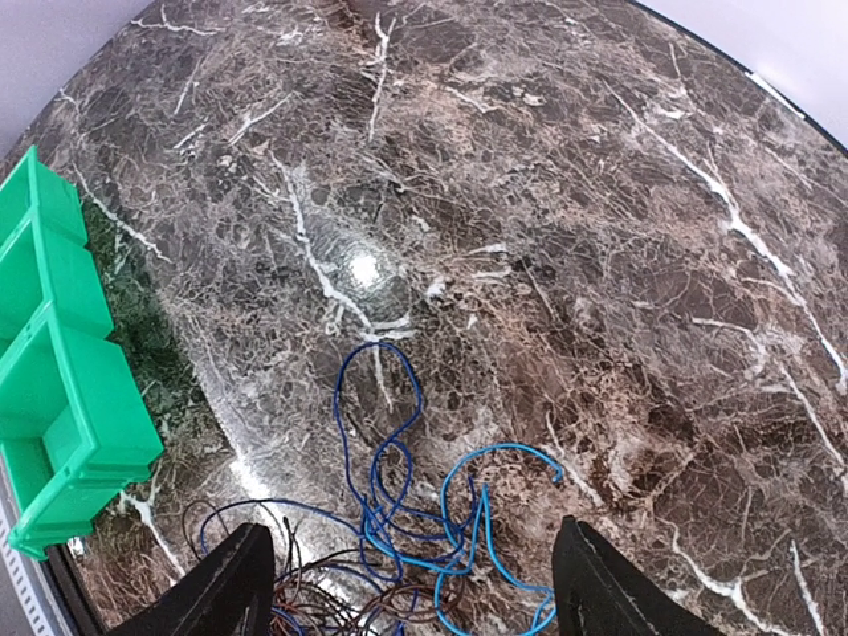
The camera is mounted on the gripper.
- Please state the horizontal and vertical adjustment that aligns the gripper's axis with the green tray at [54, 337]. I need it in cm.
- Move the gripper 24.0 cm left and 2.7 cm down.
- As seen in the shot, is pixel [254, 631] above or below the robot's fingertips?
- Pixel [254, 631] appears below the robot's fingertips in the shot.
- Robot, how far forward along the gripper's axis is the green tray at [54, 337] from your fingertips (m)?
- Estimated 0.148 m.
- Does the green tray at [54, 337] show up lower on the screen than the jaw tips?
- No.
